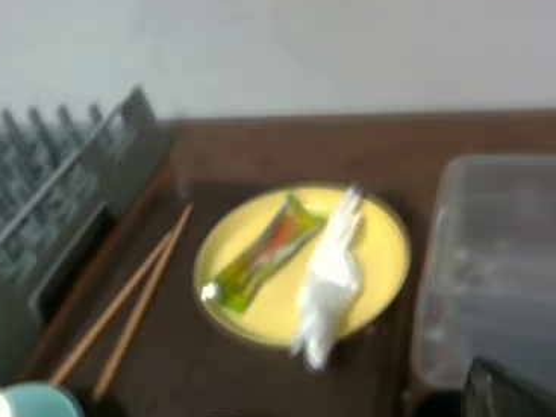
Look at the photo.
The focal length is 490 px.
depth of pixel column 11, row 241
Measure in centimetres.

42.1cm.

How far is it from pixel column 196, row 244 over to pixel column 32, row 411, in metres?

0.220m.

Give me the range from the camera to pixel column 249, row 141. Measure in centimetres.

63.5cm.

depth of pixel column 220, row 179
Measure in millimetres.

574mm.

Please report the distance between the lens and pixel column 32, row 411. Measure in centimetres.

33.5cm.

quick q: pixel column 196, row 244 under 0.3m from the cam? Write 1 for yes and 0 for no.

0

